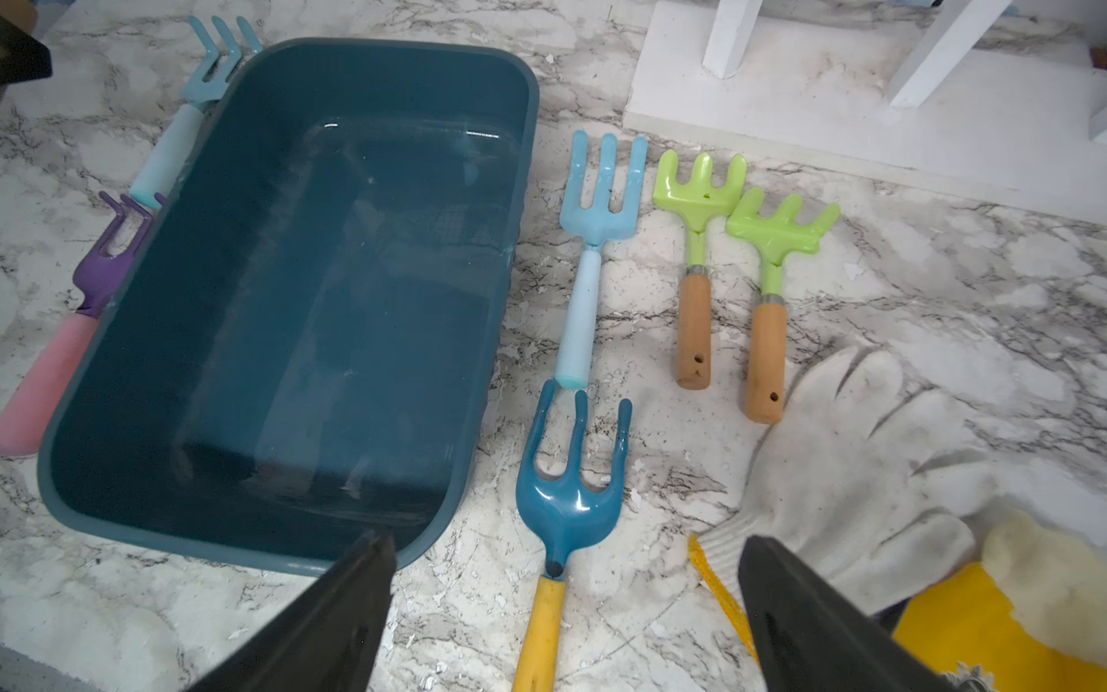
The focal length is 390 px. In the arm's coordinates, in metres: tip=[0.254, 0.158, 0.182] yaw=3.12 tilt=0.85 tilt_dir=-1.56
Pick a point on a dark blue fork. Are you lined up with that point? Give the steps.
Dark blue fork: at (563, 509)
Spot straight below the gripper: (565, 532)
Gap right in the picture: about -0.001 m
Gap up in the picture: about 0.013 m
Picture right, in the arm's axes = (cos(yaw), sin(yaw)) = (cos(3.12), sin(3.12)) = (-1.000, 0.022)
Picture up, in the arm's axes = (-sin(yaw), cos(yaw)) = (-0.022, -1.000)
Move = gap right * picture right + gap up * picture up = -0.001 * (-1.000, 0.022) + 0.013 * (-0.022, -1.000) = (0.001, -0.013) m
Goal = tip + move = (0.254, 0.158) + (0.001, -0.013) = (0.255, 0.145) m
Length of the move = sqrt(0.001^2 + (-0.013)^2) = 0.013 m
Lined up (within 0.02 m)? 0.013 < 0.02, so yes
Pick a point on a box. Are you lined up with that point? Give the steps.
Box: at (270, 300)
Spot straight below the gripper: (565, 532)
Gap right in the picture: about -0.238 m
Gap up in the picture: about 0.155 m
Picture right, in the arm's axes = (cos(yaw), sin(yaw)) = (cos(3.12), sin(3.12)) = (-1.000, 0.022)
Picture up, in the arm's axes = (-sin(yaw), cos(yaw)) = (-0.022, -1.000)
Move = gap right * picture right + gap up * picture up = -0.238 * (-1.000, 0.022) + 0.155 * (-0.022, -1.000) = (0.235, -0.160) m
Goal = tip + move = (0.254, 0.158) + (0.235, -0.160) = (0.489, -0.002) m
Length of the move = sqrt(0.235^2 + (-0.160)^2) = 0.284 m
Lined up (within 0.02 m)? 0.284 >= 0.02, so no
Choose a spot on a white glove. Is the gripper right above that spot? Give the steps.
White glove: at (857, 456)
Spot straight below the gripper: (565, 532)
Gap right in the picture: about 0.192 m
Gap up in the picture: about 0.045 m
Picture right, in the arm's axes = (cos(yaw), sin(yaw)) = (cos(3.12), sin(3.12)) = (-1.000, 0.022)
Picture up, in the arm's axes = (-sin(yaw), cos(yaw)) = (-0.022, -1.000)
Move = gap right * picture right + gap up * picture up = 0.192 * (-1.000, 0.022) + 0.045 * (-0.022, -1.000) = (-0.193, -0.041) m
Goal = tip + move = (0.254, 0.158) + (-0.193, -0.041) = (0.061, 0.117) m
Length of the move = sqrt((-0.193)^2 + (-0.041)^2) = 0.197 m
Lined up (within 0.02 m)? 0.197 >= 0.02, so no
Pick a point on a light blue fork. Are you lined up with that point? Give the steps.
Light blue fork: at (590, 251)
Spot straight below the gripper: (565, 532)
Gap right in the picture: about 0.019 m
Gap up in the picture: about 0.186 m
Picture right, in the arm's axes = (cos(yaw), sin(yaw)) = (cos(3.12), sin(3.12)) = (-1.000, 0.022)
Picture up, in the arm's axes = (-sin(yaw), cos(yaw)) = (-0.022, -1.000)
Move = gap right * picture right + gap up * picture up = 0.019 * (-1.000, 0.022) + 0.186 * (-0.022, -1.000) = (-0.023, -0.186) m
Goal = tip + move = (0.254, 0.158) + (-0.023, -0.186) = (0.231, -0.028) m
Length of the move = sqrt((-0.023)^2 + (-0.186)^2) = 0.187 m
Lined up (within 0.02 m)? 0.187 >= 0.02, so no
